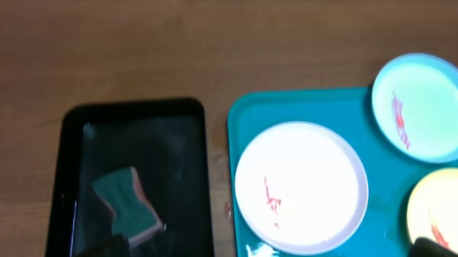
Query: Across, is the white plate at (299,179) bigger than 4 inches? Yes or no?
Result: Yes.
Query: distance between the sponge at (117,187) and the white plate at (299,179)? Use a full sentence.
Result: The sponge at (117,187) and the white plate at (299,179) are 9.5 inches apart.
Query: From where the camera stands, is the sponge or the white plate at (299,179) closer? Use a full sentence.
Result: Of the sponge and the white plate at (299,179), nearest the camera position is the sponge.
